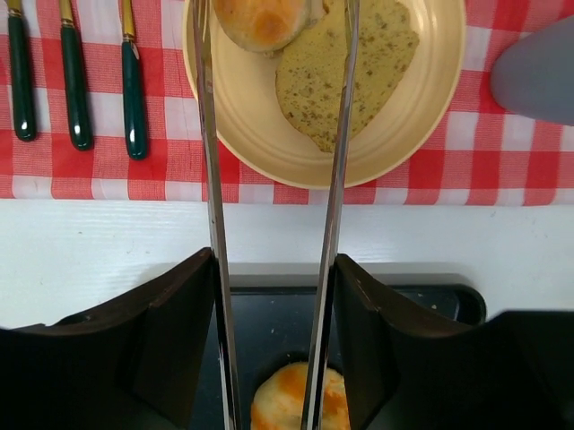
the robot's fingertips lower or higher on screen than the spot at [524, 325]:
higher
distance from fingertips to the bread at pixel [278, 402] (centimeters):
23.6
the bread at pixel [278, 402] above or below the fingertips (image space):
below
